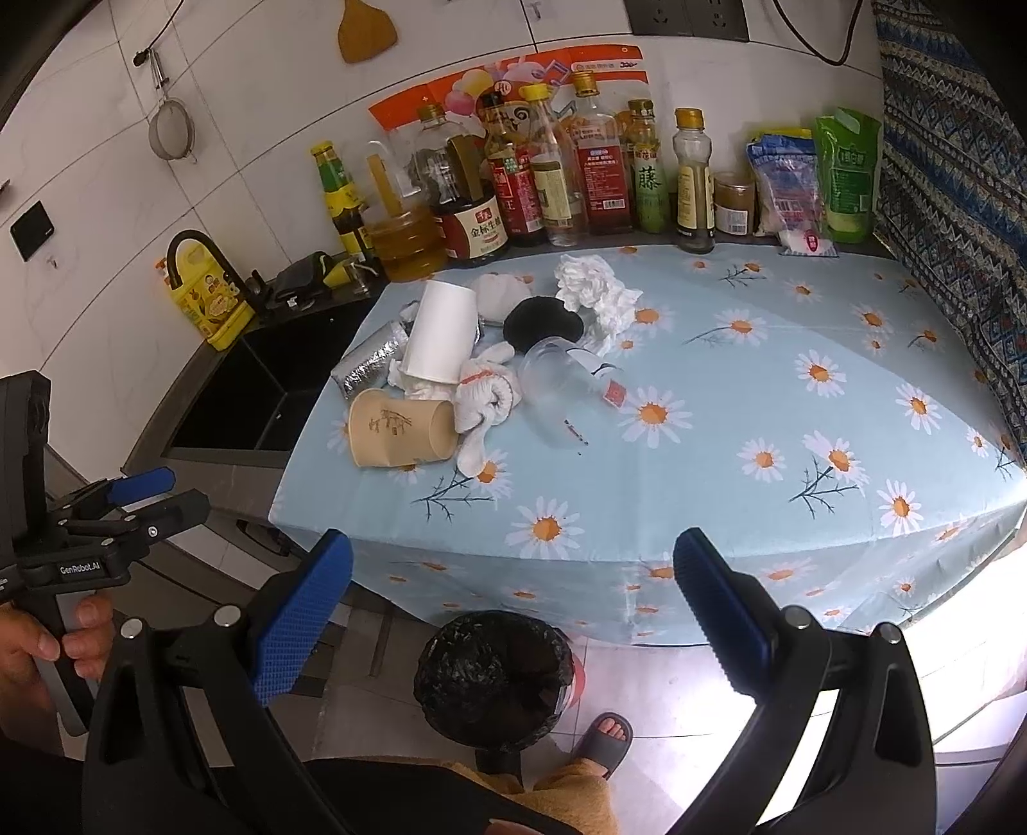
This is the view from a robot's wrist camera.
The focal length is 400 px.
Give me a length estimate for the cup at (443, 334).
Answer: roughly 0.091 m
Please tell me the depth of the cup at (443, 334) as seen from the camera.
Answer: roughly 0.351 m
